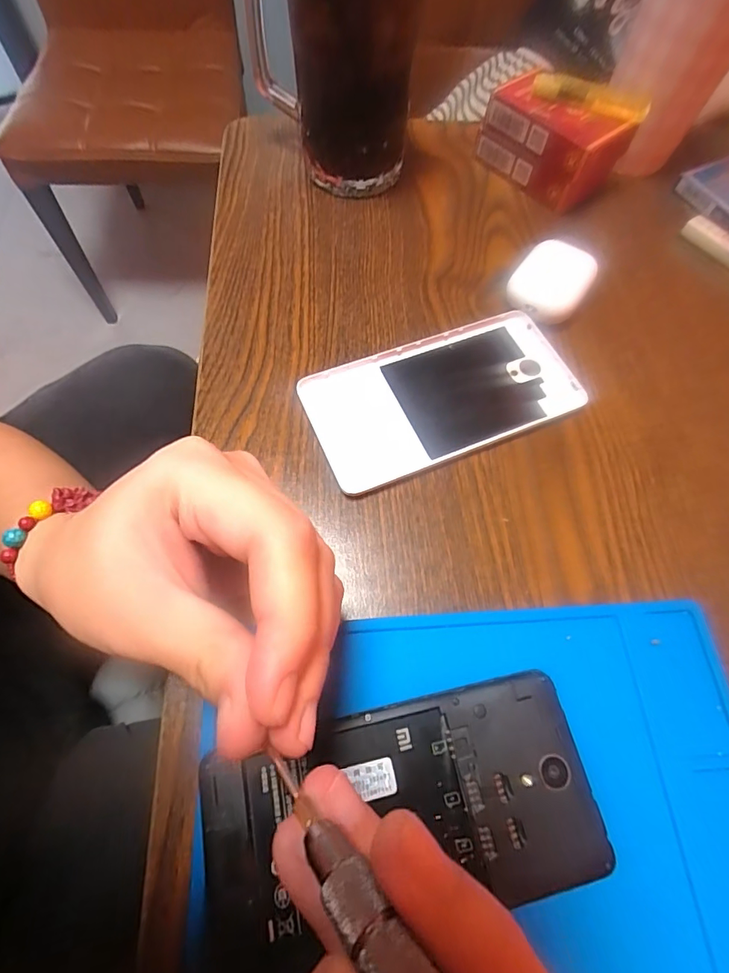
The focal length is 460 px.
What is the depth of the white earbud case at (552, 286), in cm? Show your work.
Endpoints: (578, 247), (531, 317)
Physical size ~ 5.4 cm
Apparent size = sqrt((578 - 531)**2 + (317 - 247)**2) = 84 px
Distance = focal length * physical size / apparent size = 460 * 5.4 / 84 = 29.6 cm
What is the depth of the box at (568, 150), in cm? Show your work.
Endpoints: (490, 95), (621, 157)
Physical size ~ 10.4 cm
Apparent size = sqrt((621 - 490)**2 + (157 - 95)**2) = 145 px
Distance = focal length * physical size / apparent size = 460 * 10.4 / 145 = 33.0 cm
